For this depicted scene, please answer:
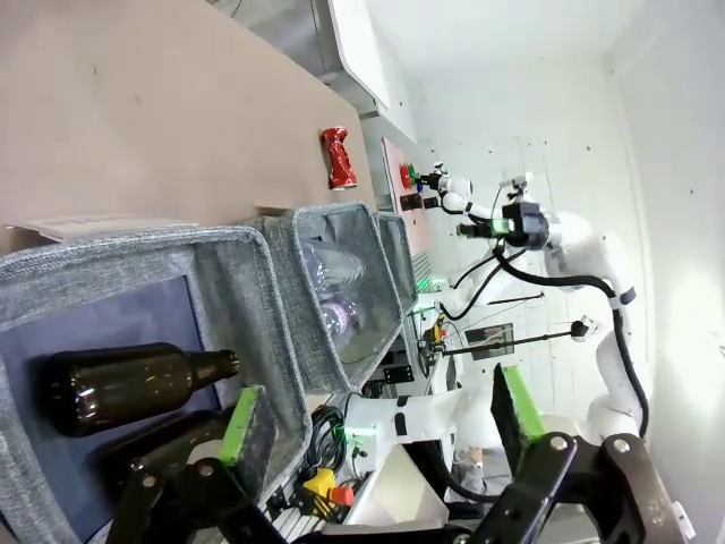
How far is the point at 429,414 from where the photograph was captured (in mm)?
900

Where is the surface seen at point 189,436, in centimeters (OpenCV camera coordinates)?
(-13.9, 12.6, 29.2)

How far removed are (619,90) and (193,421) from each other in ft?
12.988

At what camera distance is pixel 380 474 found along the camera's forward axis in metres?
1.037

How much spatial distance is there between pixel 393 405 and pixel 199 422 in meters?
0.692

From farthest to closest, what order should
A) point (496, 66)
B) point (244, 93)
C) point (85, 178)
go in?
point (496, 66)
point (244, 93)
point (85, 178)

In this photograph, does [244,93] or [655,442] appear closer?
[244,93]

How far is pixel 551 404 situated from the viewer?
11.769 ft

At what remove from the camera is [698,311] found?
8.137 ft

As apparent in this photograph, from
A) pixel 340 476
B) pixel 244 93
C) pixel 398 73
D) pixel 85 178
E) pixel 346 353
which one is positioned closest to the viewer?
pixel 85 178

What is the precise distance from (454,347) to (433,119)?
204.3 centimetres

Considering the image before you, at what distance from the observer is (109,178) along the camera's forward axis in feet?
0.953

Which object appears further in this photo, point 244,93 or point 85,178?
point 244,93

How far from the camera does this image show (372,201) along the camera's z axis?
3.560ft

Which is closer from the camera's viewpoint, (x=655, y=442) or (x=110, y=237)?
(x=110, y=237)

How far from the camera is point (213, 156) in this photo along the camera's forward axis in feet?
1.443

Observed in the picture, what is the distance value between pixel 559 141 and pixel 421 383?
256.3 centimetres

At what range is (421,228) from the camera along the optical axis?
2.450 meters

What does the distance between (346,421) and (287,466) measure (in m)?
0.608

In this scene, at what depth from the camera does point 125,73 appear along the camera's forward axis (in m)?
0.307

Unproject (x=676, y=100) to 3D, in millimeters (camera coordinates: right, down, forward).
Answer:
(2286, -1298, 2163)

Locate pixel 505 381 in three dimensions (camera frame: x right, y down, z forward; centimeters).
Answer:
(4.7, 3.4, 12.9)

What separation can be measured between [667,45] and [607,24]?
491 mm
